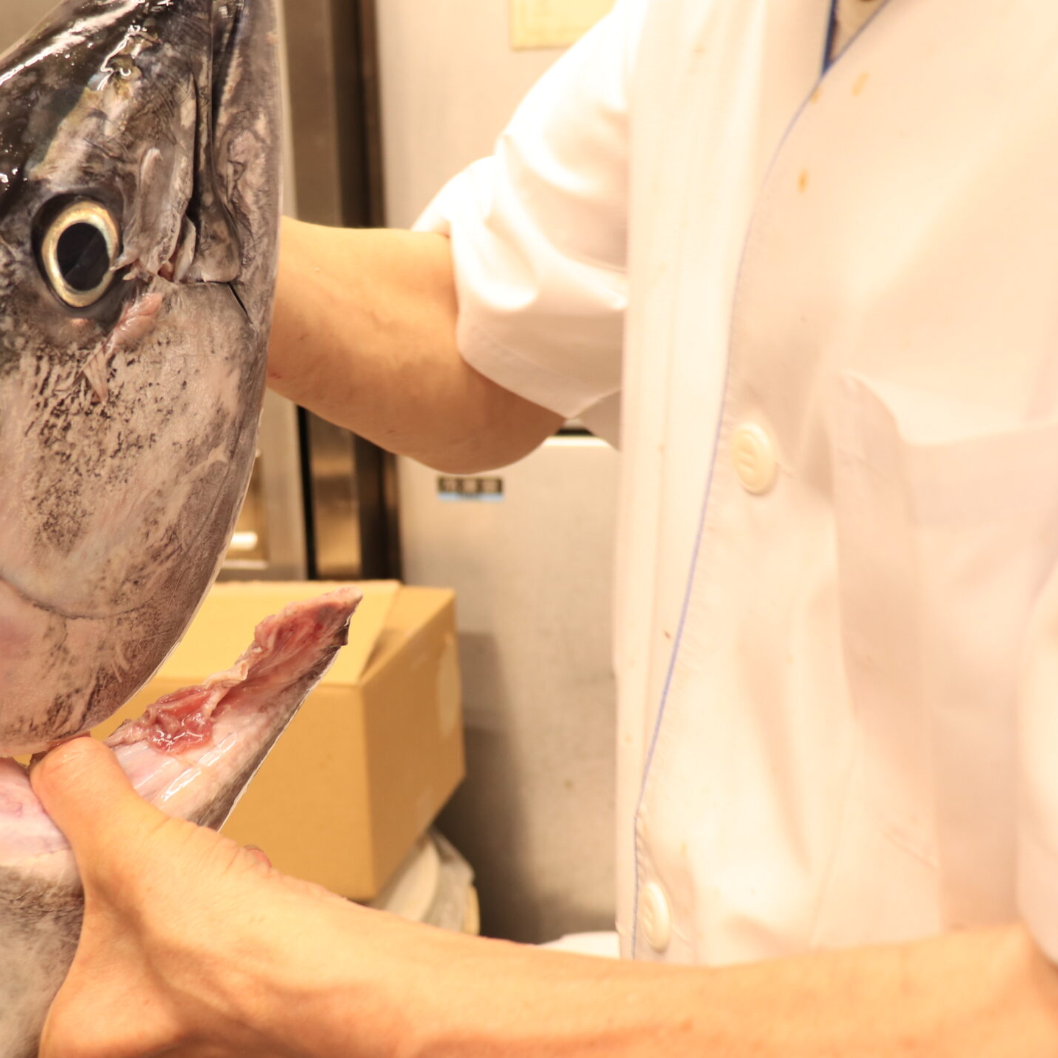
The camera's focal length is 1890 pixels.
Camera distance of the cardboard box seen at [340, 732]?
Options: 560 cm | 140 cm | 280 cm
140 cm

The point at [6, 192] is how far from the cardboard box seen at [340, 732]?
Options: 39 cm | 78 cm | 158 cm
78 cm

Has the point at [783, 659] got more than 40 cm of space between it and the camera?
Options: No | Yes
Yes

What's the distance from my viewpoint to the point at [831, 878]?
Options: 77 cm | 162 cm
77 cm

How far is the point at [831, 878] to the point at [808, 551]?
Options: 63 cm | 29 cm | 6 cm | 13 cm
13 cm

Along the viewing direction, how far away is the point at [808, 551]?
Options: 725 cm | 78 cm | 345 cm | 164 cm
78 cm

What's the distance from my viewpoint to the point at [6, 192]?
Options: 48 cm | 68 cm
68 cm

